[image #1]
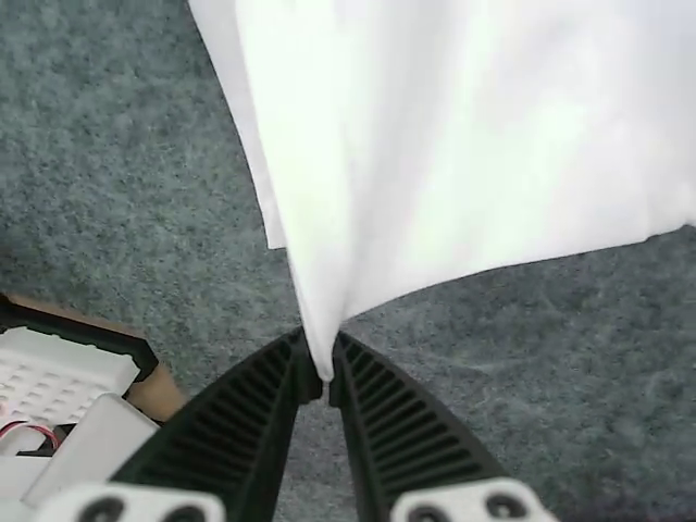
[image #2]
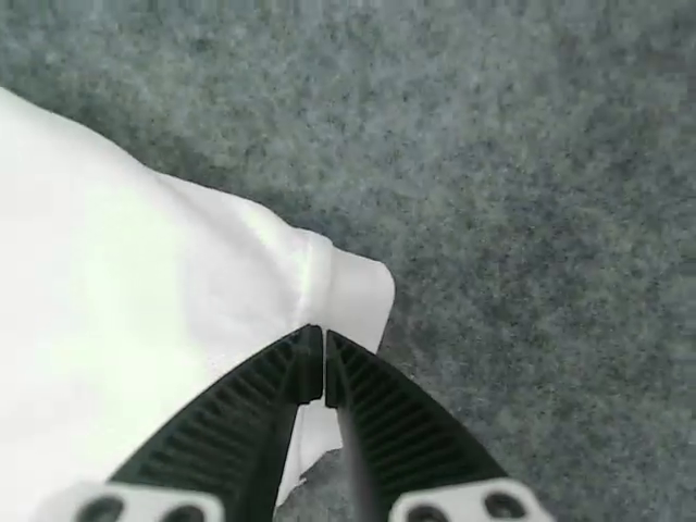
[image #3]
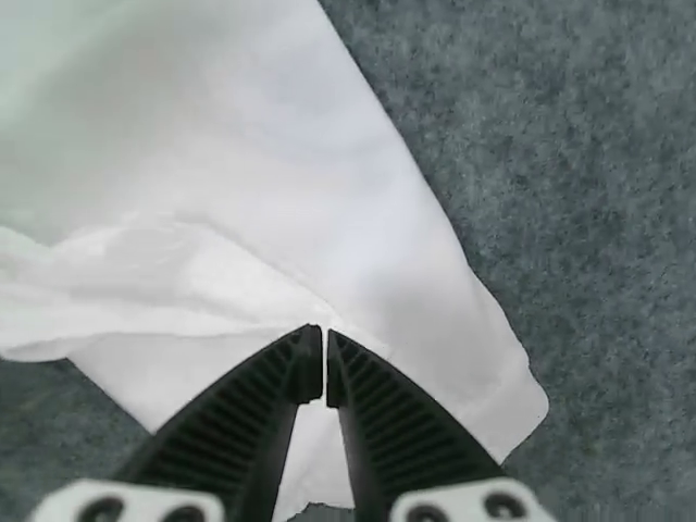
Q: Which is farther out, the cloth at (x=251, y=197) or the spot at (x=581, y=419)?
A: the spot at (x=581, y=419)
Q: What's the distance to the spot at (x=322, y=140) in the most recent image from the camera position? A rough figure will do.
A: 16 cm
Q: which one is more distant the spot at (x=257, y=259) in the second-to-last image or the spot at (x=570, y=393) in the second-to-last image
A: the spot at (x=570, y=393) in the second-to-last image
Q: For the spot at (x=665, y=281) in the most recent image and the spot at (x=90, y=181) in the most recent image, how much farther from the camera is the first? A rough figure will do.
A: 5 cm
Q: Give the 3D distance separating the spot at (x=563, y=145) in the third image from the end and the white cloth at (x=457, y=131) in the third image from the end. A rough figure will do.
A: 3 cm
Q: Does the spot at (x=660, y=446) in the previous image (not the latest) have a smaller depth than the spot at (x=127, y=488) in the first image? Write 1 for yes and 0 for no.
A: 0
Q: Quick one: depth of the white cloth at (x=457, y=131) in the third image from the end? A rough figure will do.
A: 14 cm
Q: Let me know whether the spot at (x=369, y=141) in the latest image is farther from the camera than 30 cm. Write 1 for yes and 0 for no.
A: 0
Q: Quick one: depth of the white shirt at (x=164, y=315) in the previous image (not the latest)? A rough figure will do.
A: 13 cm
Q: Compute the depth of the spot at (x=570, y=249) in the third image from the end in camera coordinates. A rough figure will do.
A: 16 cm
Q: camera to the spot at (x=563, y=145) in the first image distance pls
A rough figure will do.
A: 15 cm
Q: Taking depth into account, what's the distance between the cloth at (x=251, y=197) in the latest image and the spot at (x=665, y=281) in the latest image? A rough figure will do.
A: 17 cm
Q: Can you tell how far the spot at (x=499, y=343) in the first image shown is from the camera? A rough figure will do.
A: 19 cm
